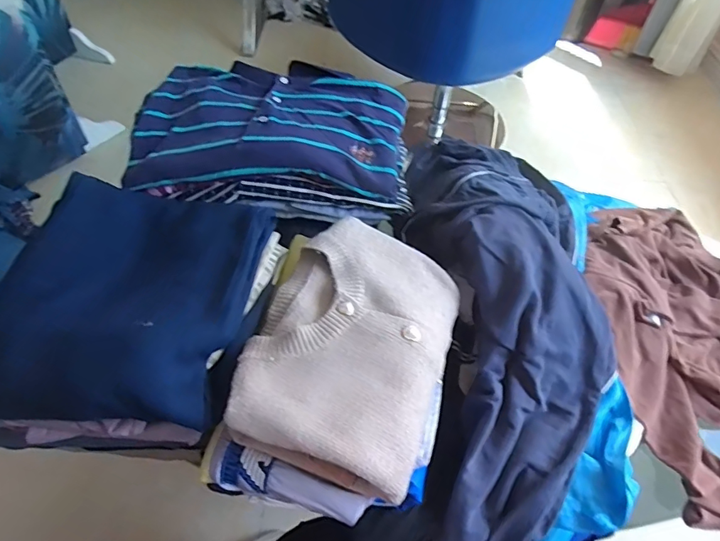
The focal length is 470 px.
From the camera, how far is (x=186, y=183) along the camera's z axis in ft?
1.944

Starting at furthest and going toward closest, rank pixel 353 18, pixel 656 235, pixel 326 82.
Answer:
pixel 353 18 > pixel 656 235 > pixel 326 82

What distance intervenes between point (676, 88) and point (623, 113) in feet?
1.218

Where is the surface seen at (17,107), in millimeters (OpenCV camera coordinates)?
(-900, -429, 1265)

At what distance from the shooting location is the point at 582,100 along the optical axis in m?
1.808

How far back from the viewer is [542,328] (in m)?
0.534

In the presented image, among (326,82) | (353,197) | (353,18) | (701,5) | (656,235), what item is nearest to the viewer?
(353,197)

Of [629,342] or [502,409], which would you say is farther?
[629,342]

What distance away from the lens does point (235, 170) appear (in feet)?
1.855

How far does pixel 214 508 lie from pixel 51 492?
345mm

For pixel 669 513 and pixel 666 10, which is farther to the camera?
pixel 666 10

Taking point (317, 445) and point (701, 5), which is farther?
point (701, 5)

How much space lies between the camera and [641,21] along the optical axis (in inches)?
80.55

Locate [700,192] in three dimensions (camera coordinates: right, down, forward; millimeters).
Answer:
(1108, -253, 1518)

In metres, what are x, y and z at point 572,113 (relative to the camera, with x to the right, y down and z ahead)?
(0.791, -0.585, 1.753)

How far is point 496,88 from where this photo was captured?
1839 mm

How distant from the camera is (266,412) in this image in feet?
1.313

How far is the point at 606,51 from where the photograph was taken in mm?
2075

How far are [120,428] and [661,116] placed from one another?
2.168 m

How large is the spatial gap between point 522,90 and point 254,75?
1437mm

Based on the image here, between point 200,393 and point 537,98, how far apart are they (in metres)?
1.790

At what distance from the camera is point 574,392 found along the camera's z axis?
1.768ft

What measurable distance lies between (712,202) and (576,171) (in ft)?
1.363
